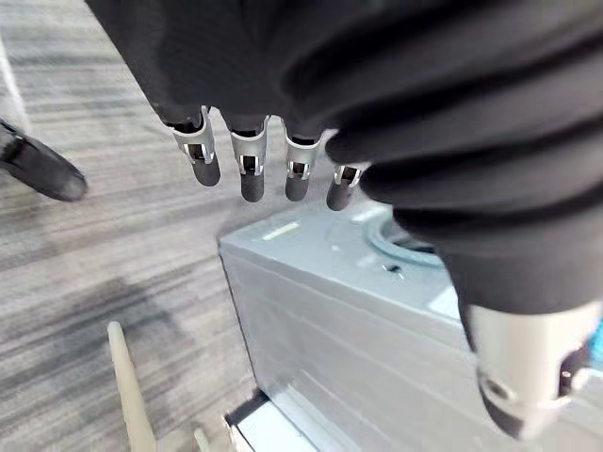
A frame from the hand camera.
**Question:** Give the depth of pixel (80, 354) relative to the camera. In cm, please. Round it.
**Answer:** around 53 centimetres

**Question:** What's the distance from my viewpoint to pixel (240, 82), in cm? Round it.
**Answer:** around 8 centimetres

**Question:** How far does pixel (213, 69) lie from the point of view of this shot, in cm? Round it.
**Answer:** around 7 centimetres

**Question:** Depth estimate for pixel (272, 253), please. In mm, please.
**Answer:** around 528 millimetres

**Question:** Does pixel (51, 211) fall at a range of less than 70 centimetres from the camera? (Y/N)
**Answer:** Y

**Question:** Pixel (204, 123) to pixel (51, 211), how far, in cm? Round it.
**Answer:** around 52 centimetres

